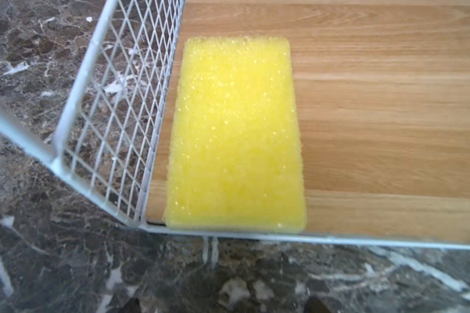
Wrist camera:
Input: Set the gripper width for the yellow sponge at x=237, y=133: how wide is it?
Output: About 7.0 centimetres across.
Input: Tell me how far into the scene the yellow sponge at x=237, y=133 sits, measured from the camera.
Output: Depth: 13.3 centimetres.
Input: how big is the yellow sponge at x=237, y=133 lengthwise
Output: Roughly 11.6 centimetres at its longest.
